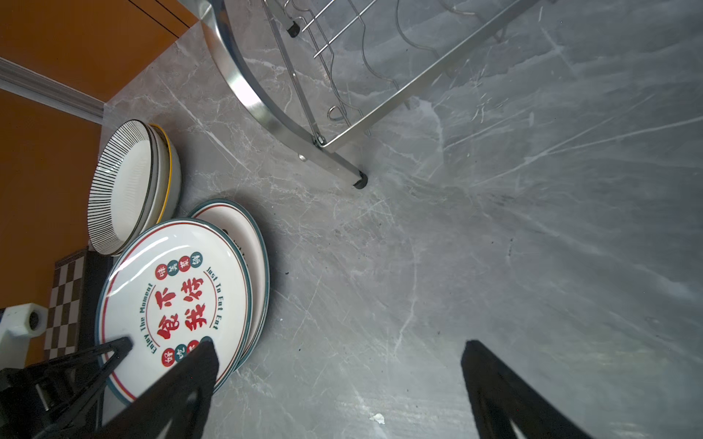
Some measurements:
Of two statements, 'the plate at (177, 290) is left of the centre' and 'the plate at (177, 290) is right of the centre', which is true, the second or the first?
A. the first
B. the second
A
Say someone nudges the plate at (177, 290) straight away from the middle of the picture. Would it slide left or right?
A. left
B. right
A
